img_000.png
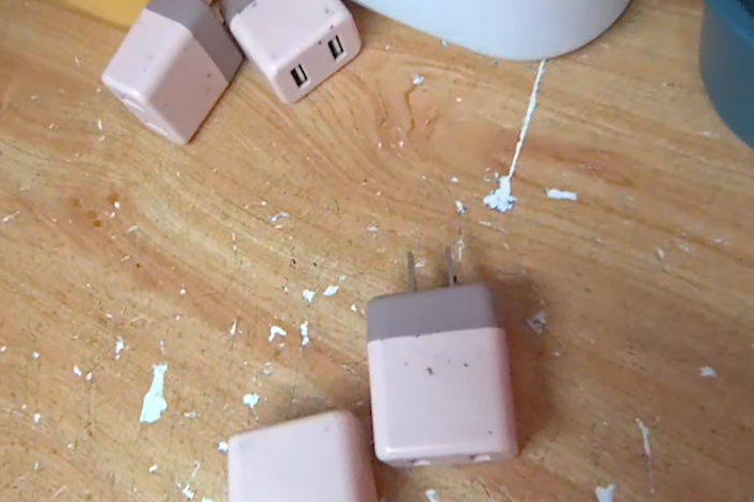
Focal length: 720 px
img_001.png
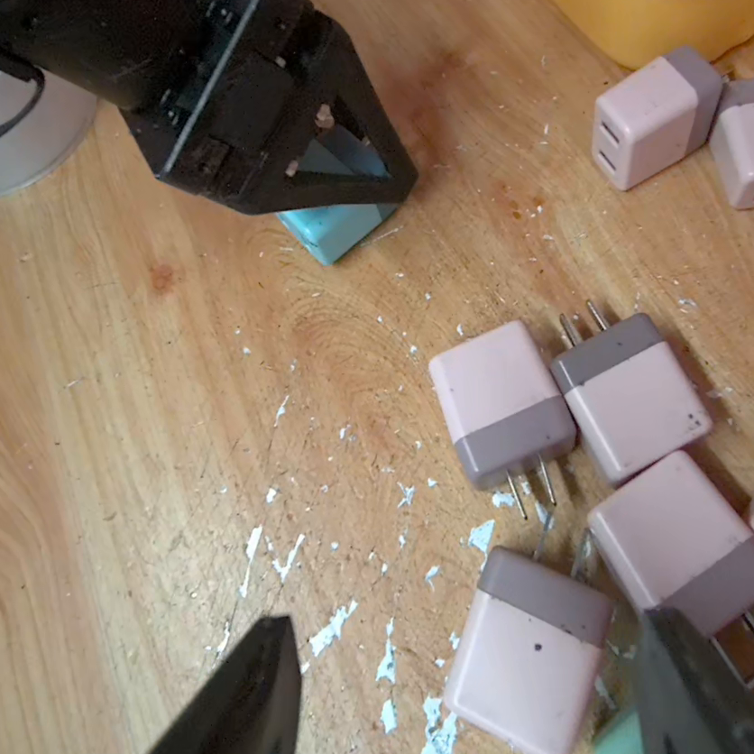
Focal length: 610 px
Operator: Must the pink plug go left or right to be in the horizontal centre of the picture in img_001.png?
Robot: left
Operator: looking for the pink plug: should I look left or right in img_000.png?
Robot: left
